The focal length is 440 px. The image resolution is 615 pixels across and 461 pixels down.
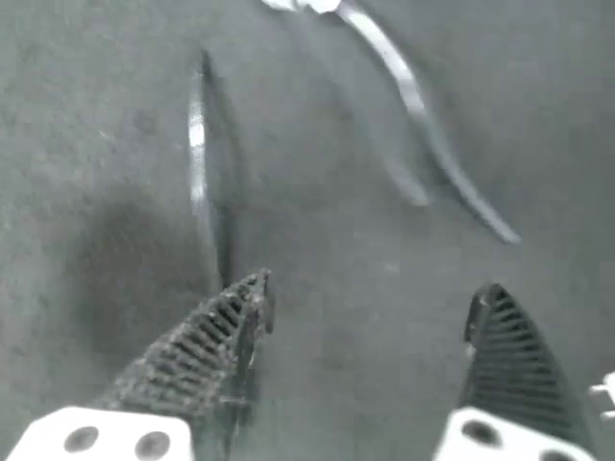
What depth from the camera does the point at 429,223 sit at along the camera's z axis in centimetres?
18.9

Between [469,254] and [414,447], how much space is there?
109 mm

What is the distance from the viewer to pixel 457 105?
0.173 metres

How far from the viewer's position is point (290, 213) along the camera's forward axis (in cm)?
19.1

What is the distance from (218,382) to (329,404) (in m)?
0.154

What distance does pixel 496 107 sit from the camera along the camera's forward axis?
173mm

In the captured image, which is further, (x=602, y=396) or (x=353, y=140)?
(x=602, y=396)

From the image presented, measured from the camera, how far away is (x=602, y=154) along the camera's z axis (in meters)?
0.177

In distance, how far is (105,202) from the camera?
19.3cm

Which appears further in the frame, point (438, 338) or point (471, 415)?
point (438, 338)

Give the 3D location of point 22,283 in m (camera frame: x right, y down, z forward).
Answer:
(-0.132, 0.028, 0.207)

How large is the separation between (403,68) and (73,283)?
0.574ft

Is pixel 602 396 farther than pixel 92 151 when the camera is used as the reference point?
Yes

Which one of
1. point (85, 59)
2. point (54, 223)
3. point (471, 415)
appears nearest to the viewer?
point (471, 415)

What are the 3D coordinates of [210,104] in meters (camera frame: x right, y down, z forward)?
(-0.037, -0.049, 0.177)

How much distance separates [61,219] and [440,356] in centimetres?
18.6

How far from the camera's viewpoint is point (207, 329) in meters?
0.097

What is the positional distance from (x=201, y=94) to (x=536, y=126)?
0.135 metres

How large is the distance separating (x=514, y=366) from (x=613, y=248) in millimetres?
135

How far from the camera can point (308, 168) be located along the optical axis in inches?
7.24

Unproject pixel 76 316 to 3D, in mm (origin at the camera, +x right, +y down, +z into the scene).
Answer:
(-109, 44, 212)

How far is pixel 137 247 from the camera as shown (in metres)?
0.199

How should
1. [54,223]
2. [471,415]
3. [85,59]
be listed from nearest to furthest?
1. [471,415]
2. [85,59]
3. [54,223]
